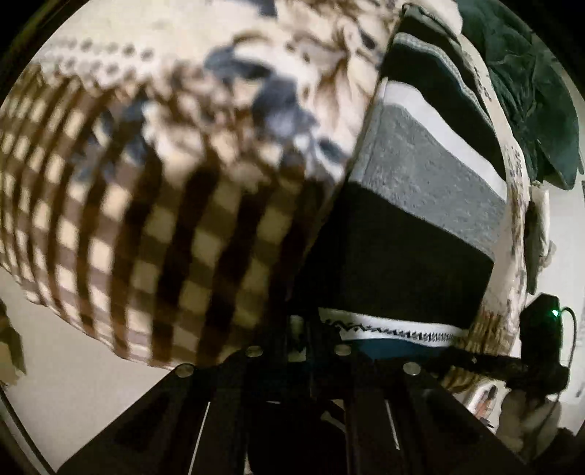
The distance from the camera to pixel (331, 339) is 98 millimetres.
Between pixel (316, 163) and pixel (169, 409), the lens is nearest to pixel (169, 409).
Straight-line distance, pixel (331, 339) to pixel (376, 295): 62 millimetres.
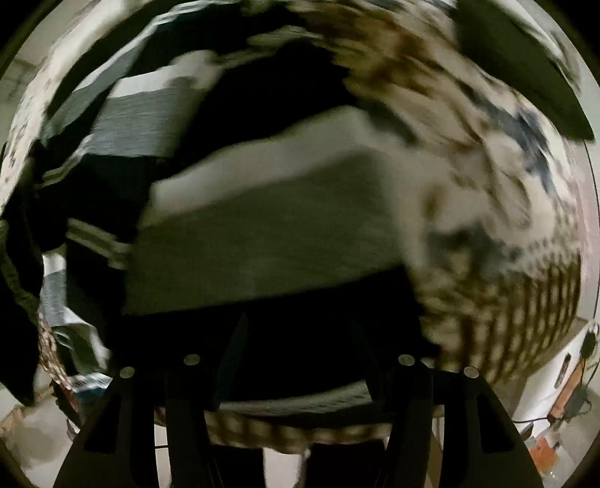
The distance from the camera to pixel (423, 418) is 49 millimetres.
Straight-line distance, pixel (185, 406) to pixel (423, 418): 72 millimetres.
